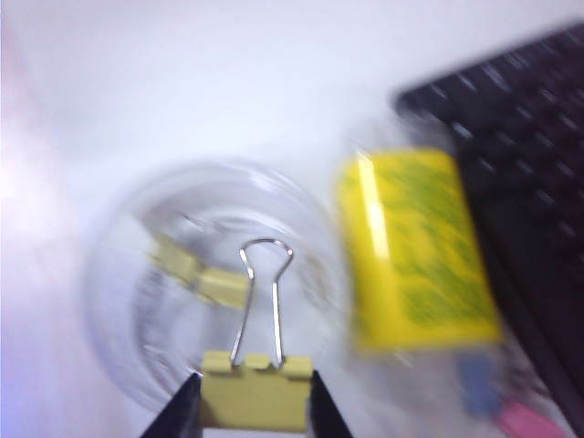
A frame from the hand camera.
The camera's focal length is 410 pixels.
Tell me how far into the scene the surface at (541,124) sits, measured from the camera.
The distance from the camera to the surface at (541,124) is 9.3 in.
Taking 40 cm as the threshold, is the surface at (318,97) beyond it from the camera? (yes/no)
no
